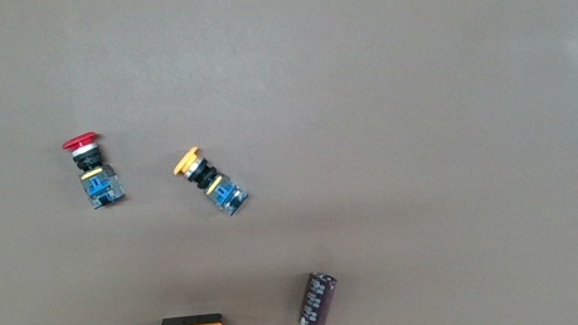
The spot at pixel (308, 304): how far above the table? Roughly 1.6 cm.
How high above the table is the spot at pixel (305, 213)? Roughly 0.0 cm.
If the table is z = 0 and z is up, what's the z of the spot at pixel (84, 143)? Roughly 2.4 cm.
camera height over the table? Roughly 54.7 cm.
